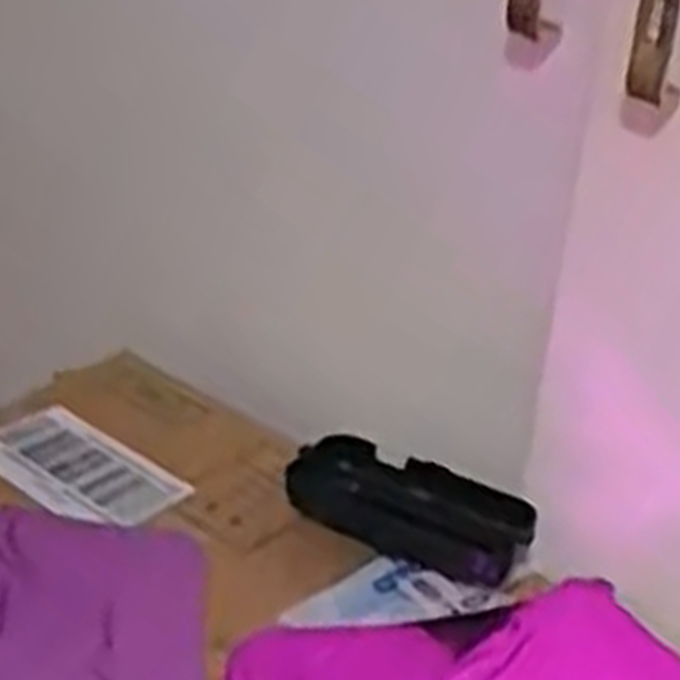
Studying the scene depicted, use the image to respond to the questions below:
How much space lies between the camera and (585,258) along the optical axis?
632mm

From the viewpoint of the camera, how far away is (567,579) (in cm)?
67.6

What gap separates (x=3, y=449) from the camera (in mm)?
712

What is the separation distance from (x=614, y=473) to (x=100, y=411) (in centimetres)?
26.4

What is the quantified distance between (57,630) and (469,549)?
0.19 metres

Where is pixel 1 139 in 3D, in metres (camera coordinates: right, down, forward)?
(-0.238, -0.141, 1.046)

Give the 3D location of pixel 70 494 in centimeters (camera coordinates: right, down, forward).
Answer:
(-12.5, 7.2, 69.7)

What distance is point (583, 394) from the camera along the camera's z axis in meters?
0.66

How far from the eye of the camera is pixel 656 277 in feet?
2.07

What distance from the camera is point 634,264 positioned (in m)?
0.63

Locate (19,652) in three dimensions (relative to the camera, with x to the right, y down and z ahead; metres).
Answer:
(-0.129, 0.125, 0.602)

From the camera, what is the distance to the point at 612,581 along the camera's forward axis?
2.196ft

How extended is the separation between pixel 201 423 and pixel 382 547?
0.13m

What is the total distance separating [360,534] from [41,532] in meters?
0.14

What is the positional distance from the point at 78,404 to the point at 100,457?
57mm

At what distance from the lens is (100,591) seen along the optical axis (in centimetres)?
64.0

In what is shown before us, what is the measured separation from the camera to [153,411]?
0.77 metres

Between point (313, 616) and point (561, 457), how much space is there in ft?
0.42
